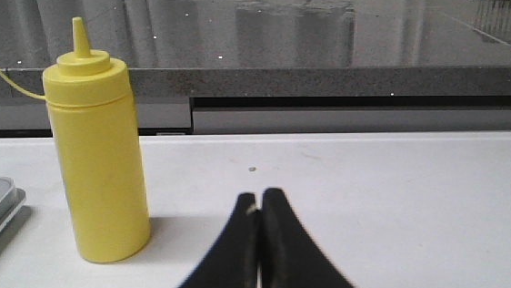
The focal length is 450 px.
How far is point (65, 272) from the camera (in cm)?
36.9
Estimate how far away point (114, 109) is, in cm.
34.0
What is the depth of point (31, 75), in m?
0.57
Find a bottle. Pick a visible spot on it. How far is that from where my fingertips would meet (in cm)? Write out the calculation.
Where the fingertips would meet: pixel (271, 224), depth ≈ 11.7 cm
Bottle: pixel (87, 89), depth ≈ 32.2 cm
Forward = object depth - fingertip depth = 32.2 - 11.7 = 20.5 cm
Right of the fingertips ≈ -12.6 cm
Down from the fingertips ≈ -4.0 cm
Distance = √(forward² + right² + down²) = √(20.5² + (-12.6)² + (-4.0)²) = 24.4 cm
